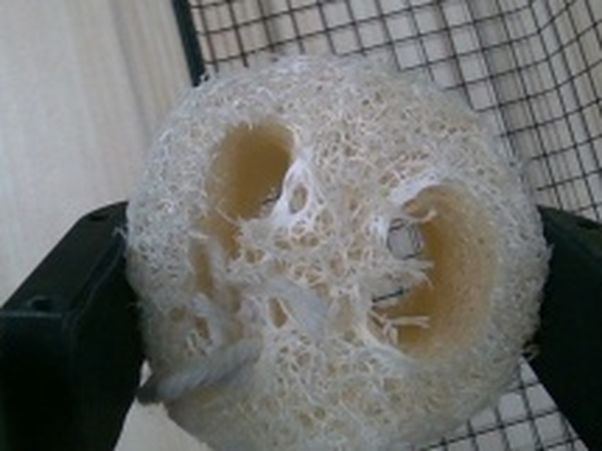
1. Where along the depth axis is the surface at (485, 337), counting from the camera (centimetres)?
7.4
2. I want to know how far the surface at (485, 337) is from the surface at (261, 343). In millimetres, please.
27
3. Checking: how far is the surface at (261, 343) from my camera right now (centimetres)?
7.1
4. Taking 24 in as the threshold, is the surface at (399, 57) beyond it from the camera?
no
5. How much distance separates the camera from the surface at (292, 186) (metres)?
0.073
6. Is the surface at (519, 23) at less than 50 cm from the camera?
yes
